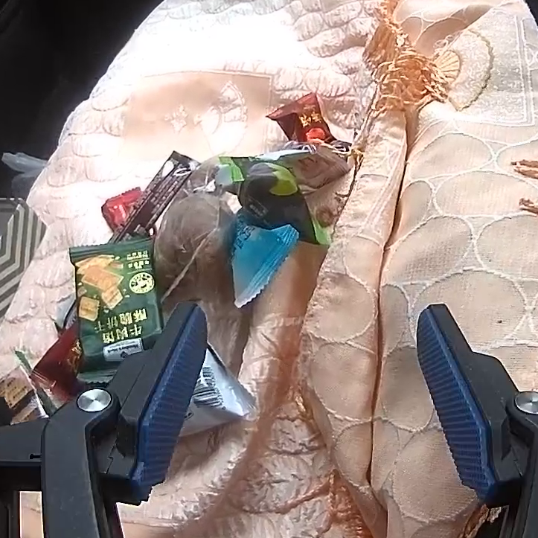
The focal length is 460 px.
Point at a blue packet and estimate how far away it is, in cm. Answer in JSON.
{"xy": [260, 250], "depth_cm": 22.6}
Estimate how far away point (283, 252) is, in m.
0.227
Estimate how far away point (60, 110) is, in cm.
69.1
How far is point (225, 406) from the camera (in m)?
0.188
